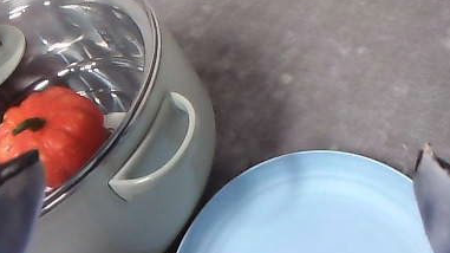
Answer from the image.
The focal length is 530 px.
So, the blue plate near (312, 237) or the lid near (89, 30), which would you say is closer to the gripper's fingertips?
blue plate
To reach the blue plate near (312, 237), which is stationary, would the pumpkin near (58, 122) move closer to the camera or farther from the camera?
closer
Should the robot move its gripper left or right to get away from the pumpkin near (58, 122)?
right
